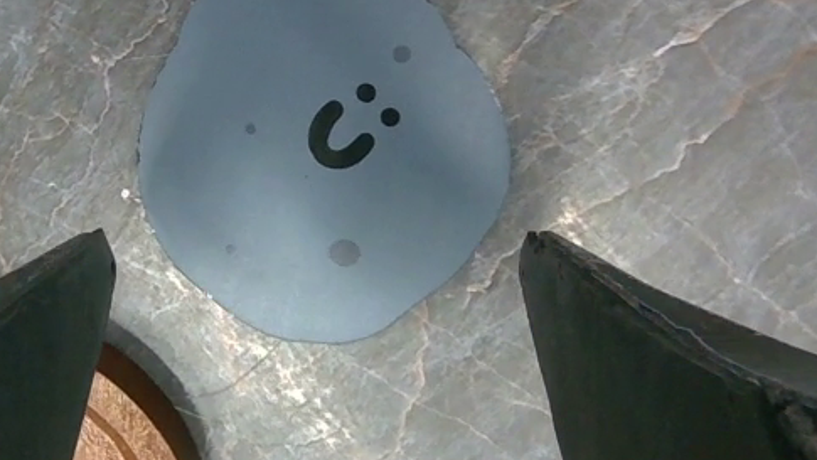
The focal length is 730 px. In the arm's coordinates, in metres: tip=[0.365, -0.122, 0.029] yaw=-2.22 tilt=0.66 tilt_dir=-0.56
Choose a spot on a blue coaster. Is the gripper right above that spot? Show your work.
Blue coaster: pixel (325, 167)
Spot straight below the gripper: (321, 215)
Gap right in the image ≈ 0.002 m
Gap up in the image ≈ 0.011 m
Image right, in the arm's axes = (cos(yaw), sin(yaw)) = (cos(-2.22), sin(-2.22)) = (-0.605, -0.797)
Image up, in the arm's axes = (-sin(yaw), cos(yaw)) = (0.797, -0.605)
Move = gap right × image right + gap up × image up = 0.002 × (-0.605, -0.797) + 0.011 × (0.797, -0.605) = (0.008, -0.008) m
Target = tip + move = (0.365, -0.122) + (0.008, -0.008) = (0.373, -0.130) m
Distance to move = √(0.008² + (-0.008)²) = 0.011 m
Lined up (within 0.02 m)? 0.011 < 0.02, so yes
